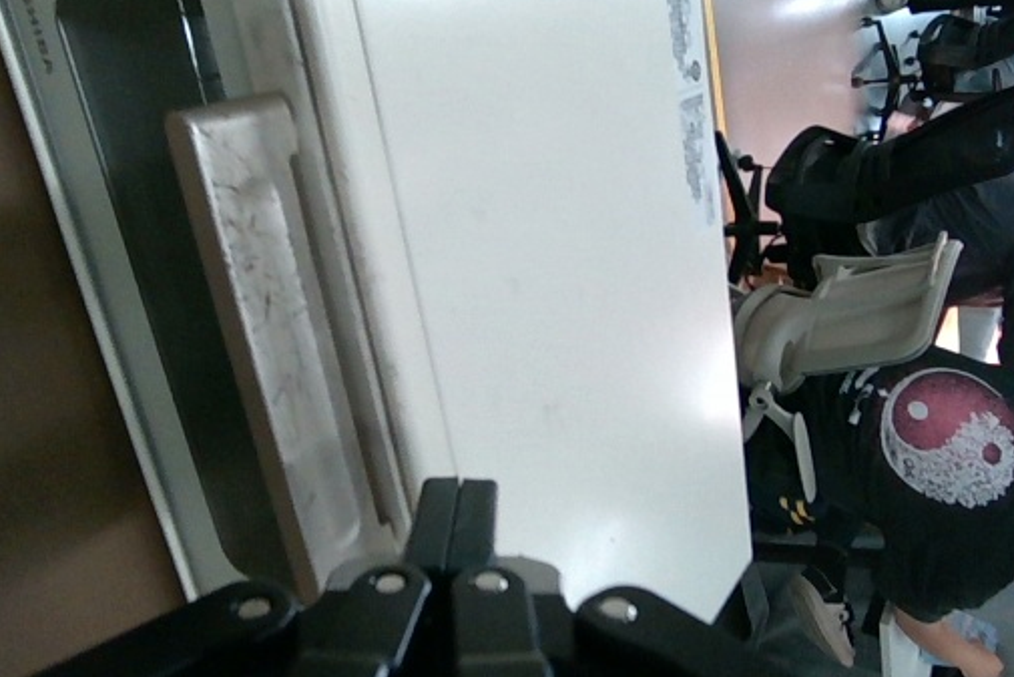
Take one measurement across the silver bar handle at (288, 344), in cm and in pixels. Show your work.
Real size ≈ 2.4 cm
Edge pixels: (232, 358), (329, 334)
Size in pixels = sqrt((329 - 232)^2 + (358 - 334)^2) = 100 px
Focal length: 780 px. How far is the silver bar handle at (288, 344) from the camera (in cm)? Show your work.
Distance from the camera = focal length * real size / size in pixels = 780 * 2.4 / 100 = 18.7 cm
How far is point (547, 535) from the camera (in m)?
0.246
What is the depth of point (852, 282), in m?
1.655
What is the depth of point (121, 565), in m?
0.347
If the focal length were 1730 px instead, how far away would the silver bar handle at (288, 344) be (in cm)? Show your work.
Distance from the camera = focal length * real size / size in pixels = 1730 * 2.4 / 100 = 41.5 cm
